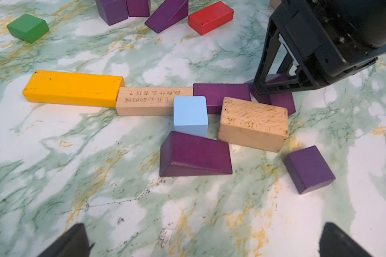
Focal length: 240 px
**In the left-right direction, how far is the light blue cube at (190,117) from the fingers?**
0.3 inches to the left

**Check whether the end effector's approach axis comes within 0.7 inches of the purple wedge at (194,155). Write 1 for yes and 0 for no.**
0

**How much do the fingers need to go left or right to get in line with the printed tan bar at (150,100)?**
1.9 inches to the left

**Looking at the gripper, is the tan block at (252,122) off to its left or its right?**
Right

